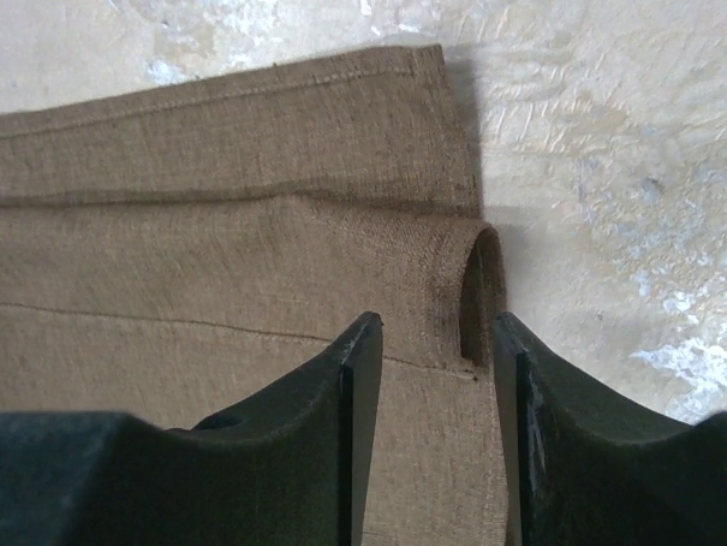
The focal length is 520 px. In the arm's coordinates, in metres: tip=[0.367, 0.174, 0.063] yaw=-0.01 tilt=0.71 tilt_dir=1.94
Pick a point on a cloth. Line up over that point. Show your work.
Cloth: at (172, 227)
Going straight down, the gripper lands at: (475, 282)
Error right in the picture: about -0.130 m
Error up in the picture: about 0.015 m
Picture right, in the arm's axes = (cos(yaw), sin(yaw)) = (cos(-0.01), sin(-0.01)) = (1.000, -0.010)
Picture up, in the arm's axes = (-sin(yaw), cos(yaw)) = (0.010, 1.000)
Move = error right * picture right + error up * picture up = -0.130 * (1.000, -0.010) + 0.015 * (0.010, 1.000) = (-0.130, 0.016) m
Goal = tip + move = (0.367, 0.174) + (-0.130, 0.016) = (0.237, 0.190) m
Length of the move = sqrt((-0.130)^2 + 0.016^2) = 0.131 m
Lined up before the move (within 0.02 m)? 0.131 >= 0.02, so no
